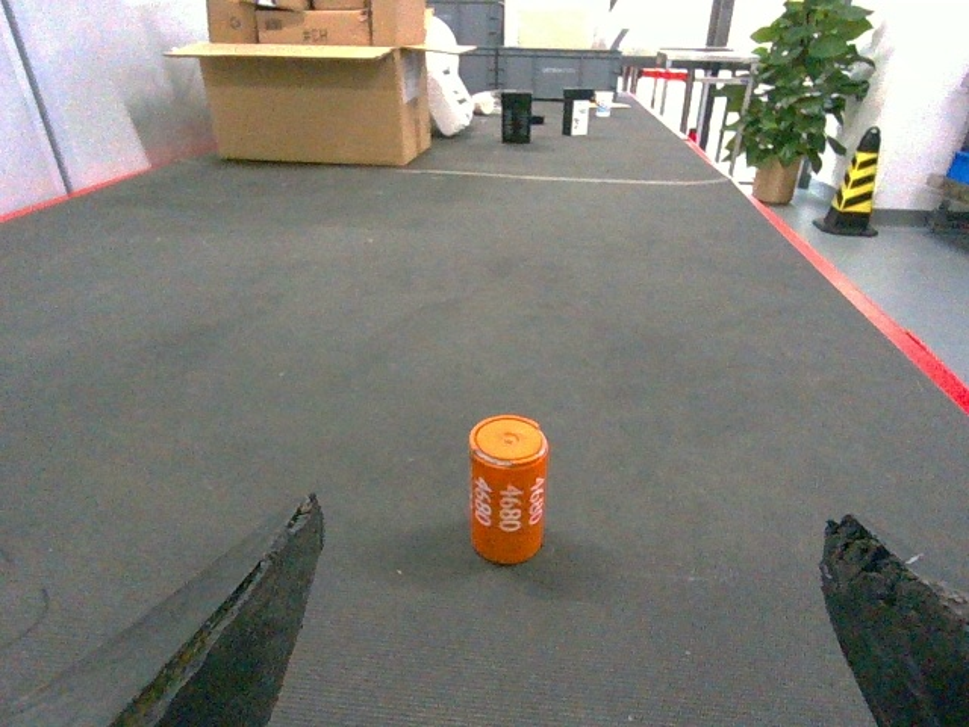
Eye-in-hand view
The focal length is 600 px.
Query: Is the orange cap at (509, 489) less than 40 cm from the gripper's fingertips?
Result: yep
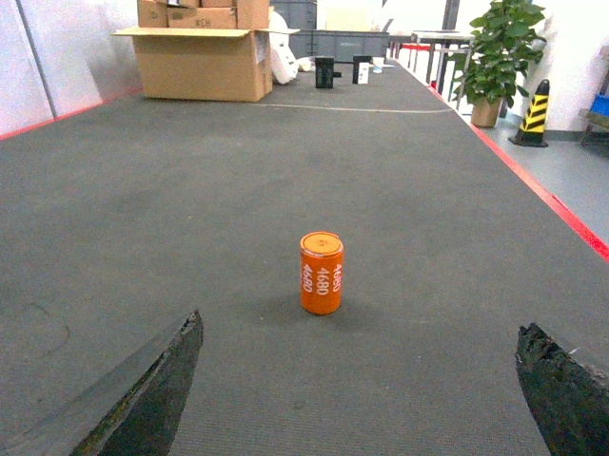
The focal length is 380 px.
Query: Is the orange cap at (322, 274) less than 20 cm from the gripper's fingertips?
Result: nope
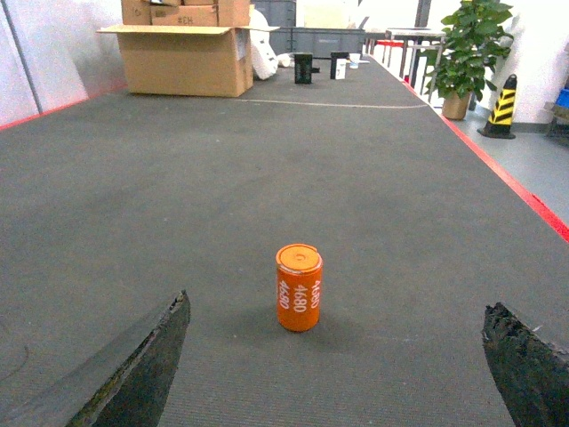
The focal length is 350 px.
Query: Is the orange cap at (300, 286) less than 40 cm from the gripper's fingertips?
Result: yep
